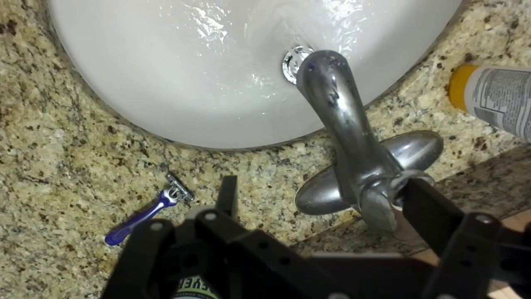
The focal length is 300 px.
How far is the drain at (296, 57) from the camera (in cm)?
29.1
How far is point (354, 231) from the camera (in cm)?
31.4
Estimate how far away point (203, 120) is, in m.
0.32
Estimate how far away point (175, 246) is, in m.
0.11
